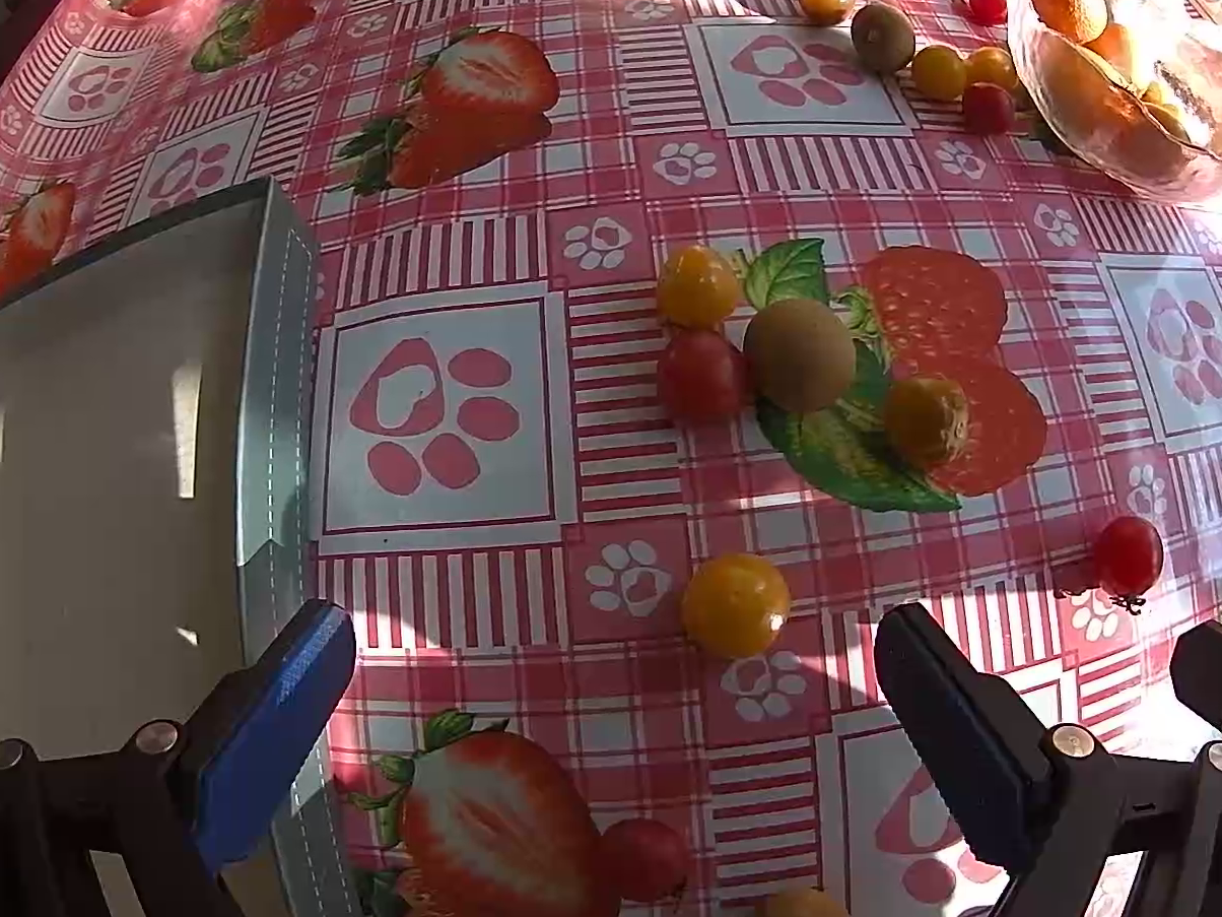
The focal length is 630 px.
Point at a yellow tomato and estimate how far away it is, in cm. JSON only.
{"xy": [735, 605], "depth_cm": 12.4}
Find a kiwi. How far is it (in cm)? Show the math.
Location: (799, 352)
Edges: (788, 299), (812, 412)
Size in the image = √((812 − 788)² + (412 − 299)²) = 116 px
Actual size ≈ 2.7 cm
Depth = focal length × actual size ÷ size in the image = 630 × 2.7 ÷ 116 = 14.7 cm
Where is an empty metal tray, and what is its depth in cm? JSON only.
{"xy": [85, 462], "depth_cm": 16.4}
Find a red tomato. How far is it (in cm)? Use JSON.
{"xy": [701, 374], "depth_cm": 14.3}
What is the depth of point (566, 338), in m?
0.167
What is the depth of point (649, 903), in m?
0.118
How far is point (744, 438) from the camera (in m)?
0.154
